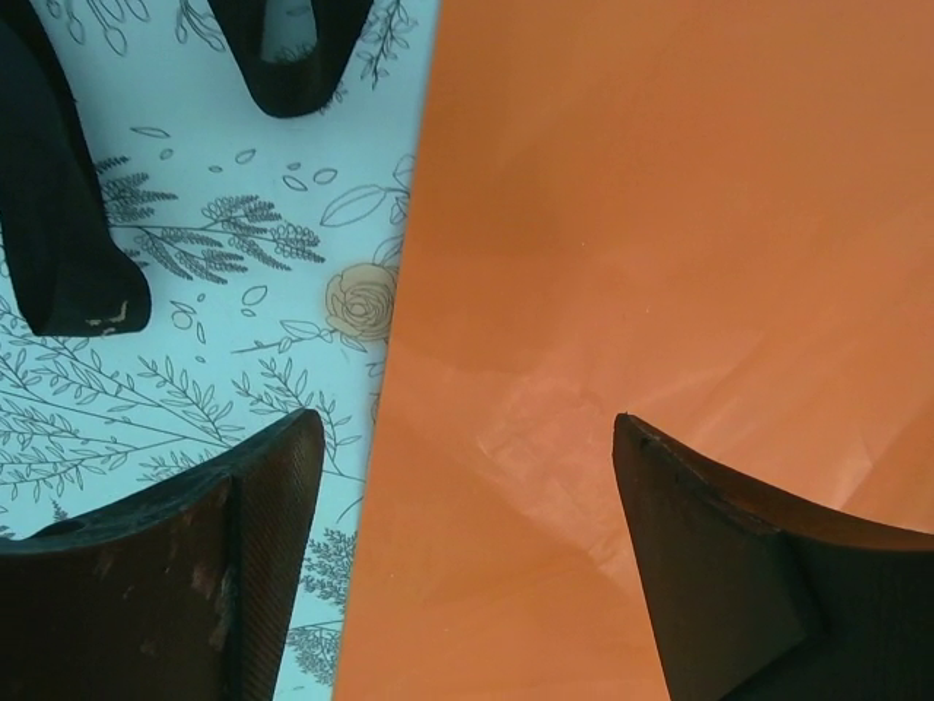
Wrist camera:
Query: How far ahead of your fingertips is the paper @ (657, 219), counting only the way the gripper faces (cm)?
Result: 6.5
Query: How much do the fingers need to go left or right to get in line with the paper @ (657, 219) (cm)? Positive means left.
Result: -5.9
